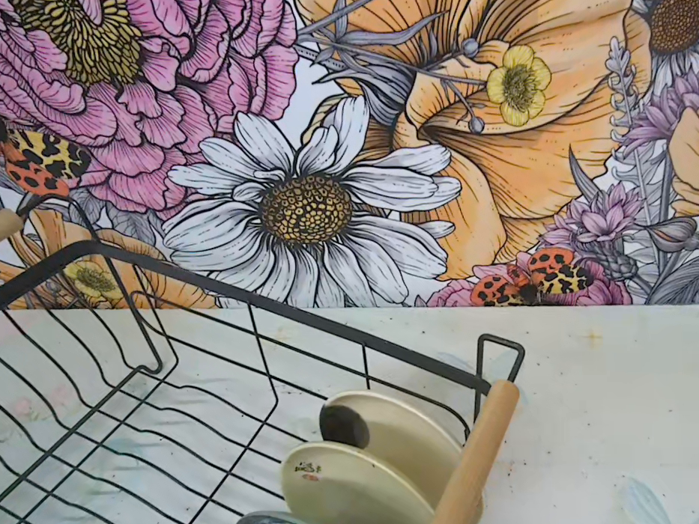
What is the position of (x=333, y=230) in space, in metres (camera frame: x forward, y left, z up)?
(0.604, 0.013, 0.028)

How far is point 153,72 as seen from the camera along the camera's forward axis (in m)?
0.536

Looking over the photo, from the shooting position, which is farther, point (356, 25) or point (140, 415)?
point (140, 415)

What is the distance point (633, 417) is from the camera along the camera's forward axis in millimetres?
455

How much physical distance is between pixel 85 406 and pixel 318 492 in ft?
1.116

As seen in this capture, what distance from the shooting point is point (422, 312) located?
62.3 cm

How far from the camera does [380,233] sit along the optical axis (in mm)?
595

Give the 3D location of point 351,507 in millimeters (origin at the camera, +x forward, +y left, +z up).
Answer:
(354, -2, -167)

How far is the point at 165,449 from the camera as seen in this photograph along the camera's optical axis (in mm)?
539

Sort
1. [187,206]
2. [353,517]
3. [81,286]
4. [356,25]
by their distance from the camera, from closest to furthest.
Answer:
[353,517] < [356,25] < [187,206] < [81,286]

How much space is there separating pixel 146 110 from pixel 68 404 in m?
0.302

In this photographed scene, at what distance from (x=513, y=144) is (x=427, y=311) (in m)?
0.217

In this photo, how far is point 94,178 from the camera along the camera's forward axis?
2.017 ft

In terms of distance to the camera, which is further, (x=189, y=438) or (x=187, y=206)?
(x=187, y=206)

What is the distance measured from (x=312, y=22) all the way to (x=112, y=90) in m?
0.199

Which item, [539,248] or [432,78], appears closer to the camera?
[432,78]

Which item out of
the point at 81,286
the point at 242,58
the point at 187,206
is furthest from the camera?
the point at 81,286

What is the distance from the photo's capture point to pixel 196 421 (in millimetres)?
559

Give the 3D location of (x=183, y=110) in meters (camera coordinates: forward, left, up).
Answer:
(0.552, 0.145, 0.126)

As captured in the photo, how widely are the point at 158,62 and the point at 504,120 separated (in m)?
0.314

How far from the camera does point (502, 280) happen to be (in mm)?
608

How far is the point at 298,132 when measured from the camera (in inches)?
21.37

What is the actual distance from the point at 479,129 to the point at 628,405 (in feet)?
1.010
